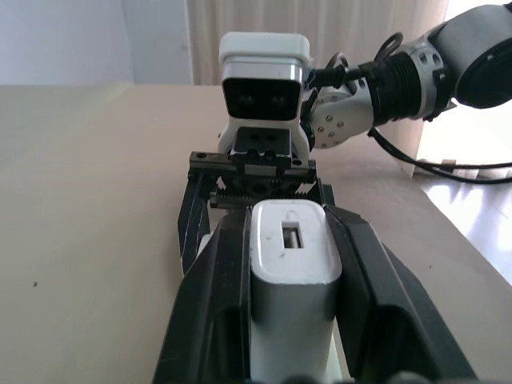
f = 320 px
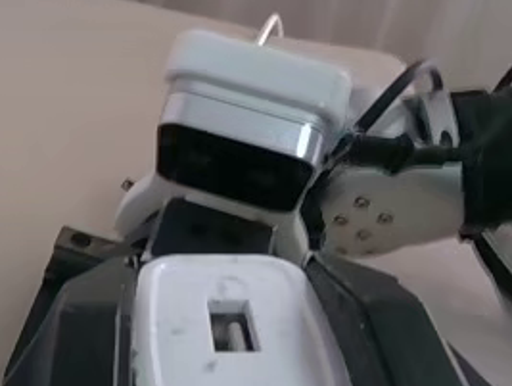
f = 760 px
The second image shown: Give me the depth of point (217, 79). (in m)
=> 0.190 metres
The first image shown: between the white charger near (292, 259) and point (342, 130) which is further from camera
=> point (342, 130)
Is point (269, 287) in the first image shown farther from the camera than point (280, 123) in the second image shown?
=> no
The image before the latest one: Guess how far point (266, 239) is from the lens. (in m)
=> 0.081 metres
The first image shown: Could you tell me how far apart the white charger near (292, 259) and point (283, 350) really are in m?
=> 0.025 metres
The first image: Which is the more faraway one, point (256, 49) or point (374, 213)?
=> point (374, 213)
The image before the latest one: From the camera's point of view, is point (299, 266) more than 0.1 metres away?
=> no
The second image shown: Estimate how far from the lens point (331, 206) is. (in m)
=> 0.290 metres
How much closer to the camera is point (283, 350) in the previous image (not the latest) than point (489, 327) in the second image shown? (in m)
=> 0.262 metres
